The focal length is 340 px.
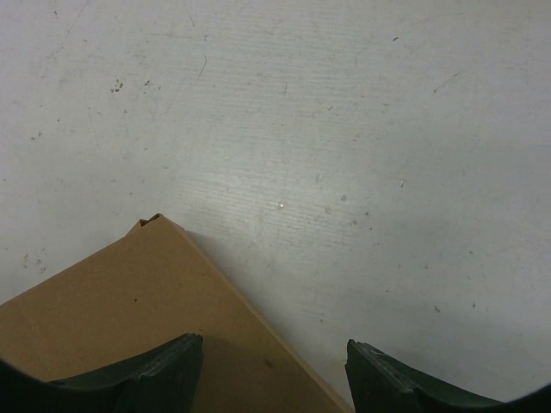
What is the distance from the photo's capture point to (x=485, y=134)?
21.3 centimetres

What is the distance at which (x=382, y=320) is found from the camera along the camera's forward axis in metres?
0.205

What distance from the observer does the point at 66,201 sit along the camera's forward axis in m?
0.258

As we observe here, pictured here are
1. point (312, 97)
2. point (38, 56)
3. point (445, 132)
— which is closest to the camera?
point (445, 132)

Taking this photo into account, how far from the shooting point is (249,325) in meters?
0.163

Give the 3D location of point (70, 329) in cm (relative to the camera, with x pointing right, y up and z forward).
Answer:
(-9.9, -6.1, 16.3)

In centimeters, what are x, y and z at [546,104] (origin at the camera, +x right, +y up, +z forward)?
(17.1, 6.3, 21.0)

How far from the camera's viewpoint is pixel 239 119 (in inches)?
9.63

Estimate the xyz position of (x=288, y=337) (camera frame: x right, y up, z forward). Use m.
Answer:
(0.009, -0.083, 0.212)

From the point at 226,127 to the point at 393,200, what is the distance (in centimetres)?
12.6

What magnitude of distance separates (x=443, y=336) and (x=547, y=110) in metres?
0.154

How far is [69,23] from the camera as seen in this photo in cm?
28.9

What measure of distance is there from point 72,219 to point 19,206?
5.1 cm

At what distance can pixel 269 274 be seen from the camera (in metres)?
0.221

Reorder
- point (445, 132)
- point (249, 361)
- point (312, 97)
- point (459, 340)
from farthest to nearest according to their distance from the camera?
point (312, 97), point (445, 132), point (459, 340), point (249, 361)

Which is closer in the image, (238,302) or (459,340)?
(238,302)

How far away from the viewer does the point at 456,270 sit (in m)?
0.202

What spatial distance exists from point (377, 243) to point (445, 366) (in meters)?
0.080

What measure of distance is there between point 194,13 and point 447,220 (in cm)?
24.4

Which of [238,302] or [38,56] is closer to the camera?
[238,302]

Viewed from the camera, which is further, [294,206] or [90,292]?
[294,206]

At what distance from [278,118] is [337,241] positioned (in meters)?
0.095

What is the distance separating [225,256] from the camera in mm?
229
